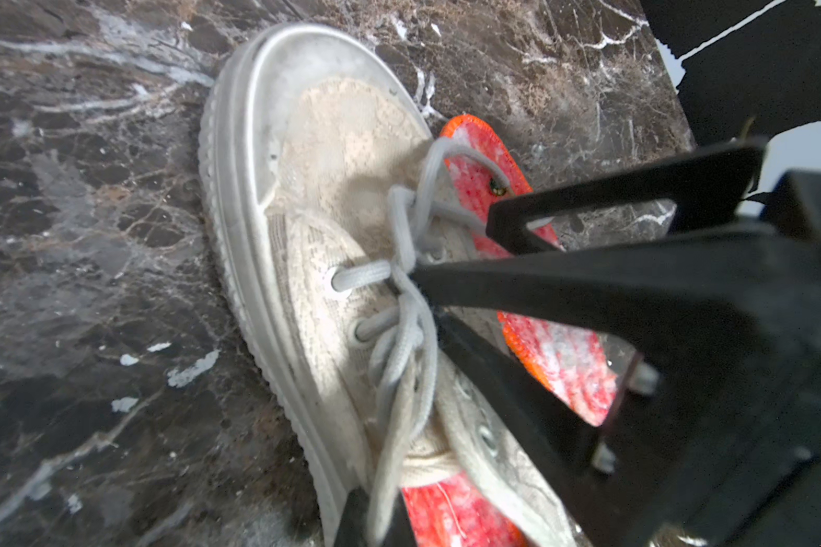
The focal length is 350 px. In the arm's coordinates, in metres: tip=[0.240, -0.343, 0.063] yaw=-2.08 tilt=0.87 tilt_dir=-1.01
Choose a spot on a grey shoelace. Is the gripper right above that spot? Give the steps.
Grey shoelace: pixel (409, 326)
Going straight down, the gripper lands at: (306, 475)
Offset right in the picture ≈ 0.004 m
Offset up in the picture ≈ 0.042 m
Picture right, in the arm's axes = (cos(yaw), sin(yaw)) = (cos(-2.08), sin(-2.08)) = (-0.487, -0.873)
Picture up, in the arm's axes = (-sin(yaw), cos(yaw)) = (0.873, -0.487)
Move = offset right · picture right + offset up · picture up = 0.004 · (-0.487, -0.873) + 0.042 · (0.873, -0.487) = (0.035, -0.024) m
Goal = tip + move = (0.240, -0.343) + (0.035, -0.024) = (0.275, -0.367) m
Length of the move = √(0.035² + (-0.024)²) = 0.042 m
Lined up (within 0.02 m)? 0.042 ≥ 0.02, so no
